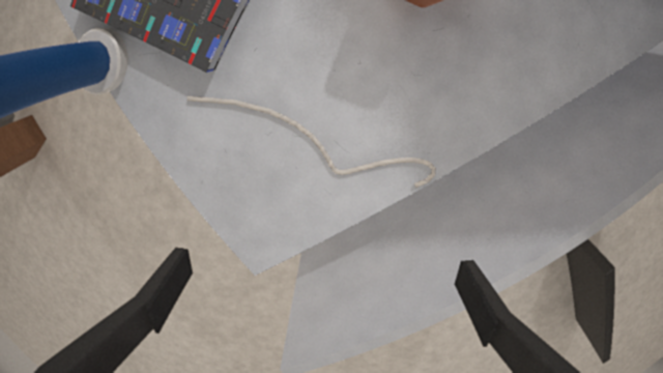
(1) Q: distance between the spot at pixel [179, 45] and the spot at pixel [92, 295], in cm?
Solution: 218.3 cm.
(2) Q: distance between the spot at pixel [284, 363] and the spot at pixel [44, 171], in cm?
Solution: 181.8 cm.
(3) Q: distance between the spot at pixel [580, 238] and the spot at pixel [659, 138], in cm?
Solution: 21.9 cm.
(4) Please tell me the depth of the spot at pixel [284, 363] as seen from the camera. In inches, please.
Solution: 17.2 in.
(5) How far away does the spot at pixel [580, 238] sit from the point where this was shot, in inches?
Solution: 12.7 in.
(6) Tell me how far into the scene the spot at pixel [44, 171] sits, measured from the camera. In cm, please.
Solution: 136.2 cm.
